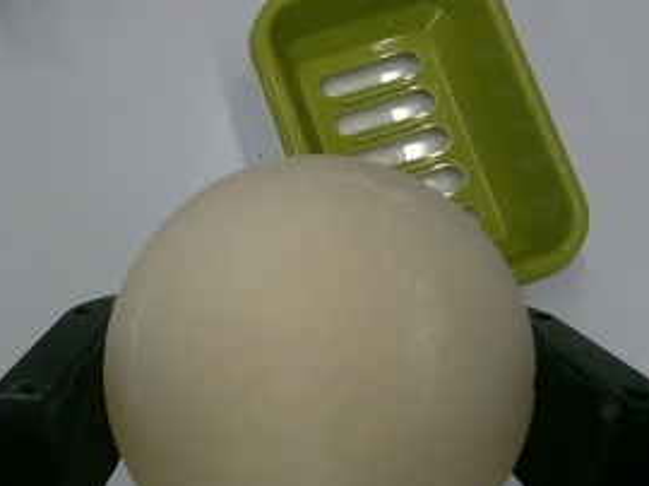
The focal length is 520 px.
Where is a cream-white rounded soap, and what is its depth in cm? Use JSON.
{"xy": [320, 357], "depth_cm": 7.0}
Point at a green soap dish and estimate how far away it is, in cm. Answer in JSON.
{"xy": [400, 80], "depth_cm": 21.3}
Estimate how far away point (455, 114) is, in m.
0.212
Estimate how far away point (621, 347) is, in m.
0.206
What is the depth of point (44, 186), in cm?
22.4
